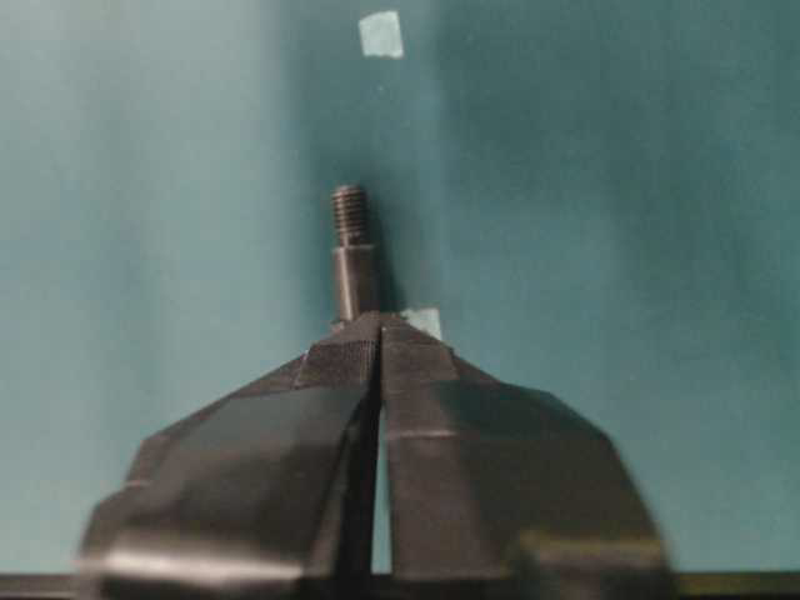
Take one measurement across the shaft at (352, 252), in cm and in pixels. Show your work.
Real size ≈ 1.3 cm
Edges: (334, 253), (374, 251)
Apparent size = √((374 − 334)² + (253 − 251)²) = 40 px
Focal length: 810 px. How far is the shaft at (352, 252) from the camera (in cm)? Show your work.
Depth = focal length × real size / apparent size = 810 × 1.3 / 40 = 26.3 cm
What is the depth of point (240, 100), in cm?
25.7
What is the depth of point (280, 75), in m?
0.256
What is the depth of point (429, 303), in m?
0.265
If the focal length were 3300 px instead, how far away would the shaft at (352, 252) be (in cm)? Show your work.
Depth = focal length × real size / apparent size = 3300 × 1.3 / 40 = 107.2 cm
